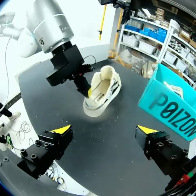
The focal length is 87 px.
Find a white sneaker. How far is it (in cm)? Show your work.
Location: (101, 91)
Opposite edges: (84, 111), (115, 71)
Apparent span = √((115 − 84)² + (111 − 71)²) = 51 px
Physical span ≈ 18.5 cm
Distance = focal length × physical span / apparent span = 87 × 18.5 / 51 = 31.6 cm
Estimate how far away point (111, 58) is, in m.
2.335
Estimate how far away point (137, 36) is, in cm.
170.1
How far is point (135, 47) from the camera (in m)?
1.851
